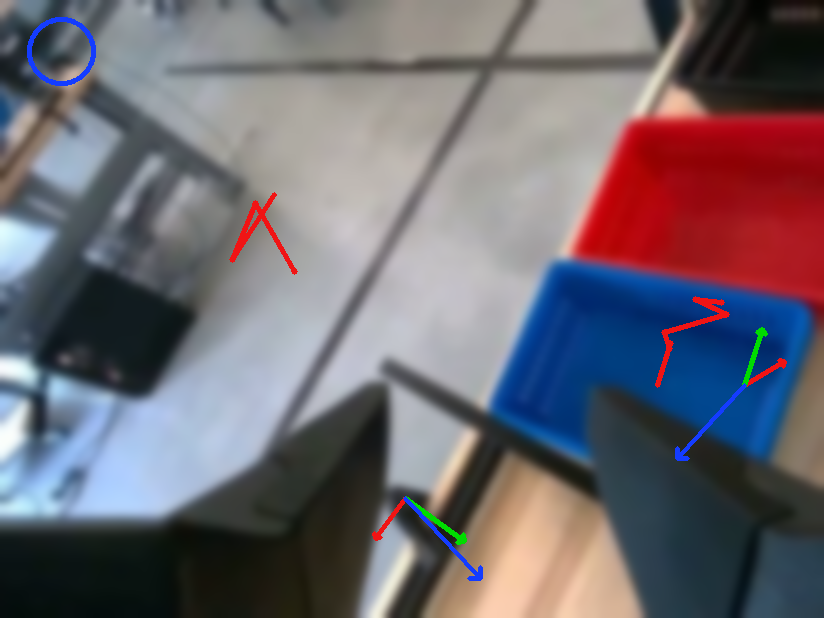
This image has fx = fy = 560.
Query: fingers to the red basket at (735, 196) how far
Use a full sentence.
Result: The distance separating the red basket at (735, 196) from the fingertips is 0.356 meters.
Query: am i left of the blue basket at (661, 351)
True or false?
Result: True
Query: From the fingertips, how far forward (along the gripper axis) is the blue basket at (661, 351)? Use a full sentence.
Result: In the pointing direction, the distance still to close between the jaws and the blue basket at (661, 351) is 0.241 meters.
